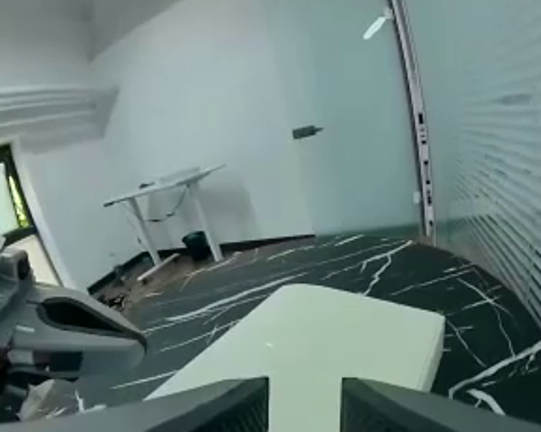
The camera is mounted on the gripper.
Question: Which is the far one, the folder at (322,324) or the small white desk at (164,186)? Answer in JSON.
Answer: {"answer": "small white desk"}

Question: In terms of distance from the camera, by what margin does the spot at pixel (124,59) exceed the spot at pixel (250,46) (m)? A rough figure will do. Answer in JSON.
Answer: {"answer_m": 0.6}

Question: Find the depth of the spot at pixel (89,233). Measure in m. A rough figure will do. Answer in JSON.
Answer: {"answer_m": 2.9}

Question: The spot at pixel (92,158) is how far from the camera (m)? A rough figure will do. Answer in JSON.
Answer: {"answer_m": 3.0}

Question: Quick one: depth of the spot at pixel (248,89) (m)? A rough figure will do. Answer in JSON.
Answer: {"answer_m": 2.3}

